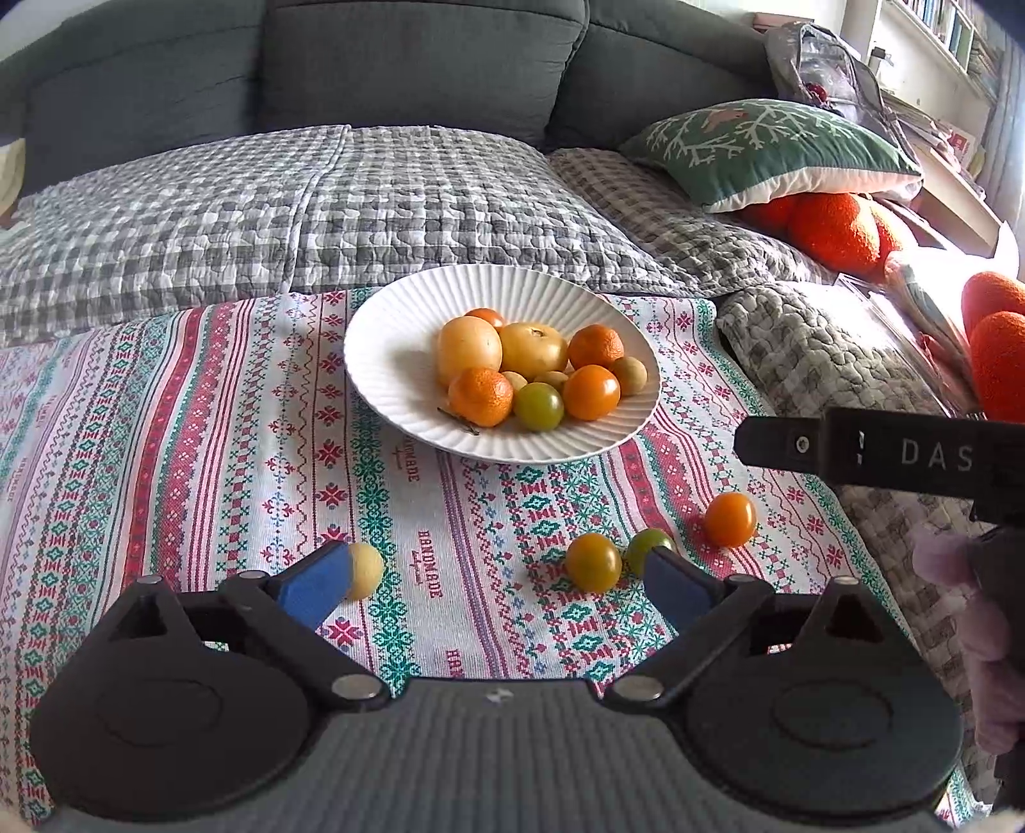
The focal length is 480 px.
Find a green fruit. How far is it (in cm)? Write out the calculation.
Pixel: (539, 409)
Opposite edges: (514, 407), (563, 407)
Size in pixels = 563 − 514 = 49 px
True size ≈ 2.9 cm
Distance from the camera = focal length × true size ÷ size in pixels = 480 × 2.9 ÷ 49 = 28.4 cm
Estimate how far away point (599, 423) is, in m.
0.288
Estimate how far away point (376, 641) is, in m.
0.206
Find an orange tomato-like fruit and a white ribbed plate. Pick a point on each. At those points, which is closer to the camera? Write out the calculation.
Orange tomato-like fruit: at (589, 391), depth ≈ 27.9 cm
White ribbed plate: at (389, 336), depth ≈ 32.1 cm
Depths: 27.9 < 32.1
Closer to the camera: orange tomato-like fruit
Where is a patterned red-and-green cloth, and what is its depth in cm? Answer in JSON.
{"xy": [193, 446], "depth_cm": 25.9}
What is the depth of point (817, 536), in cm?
27.4
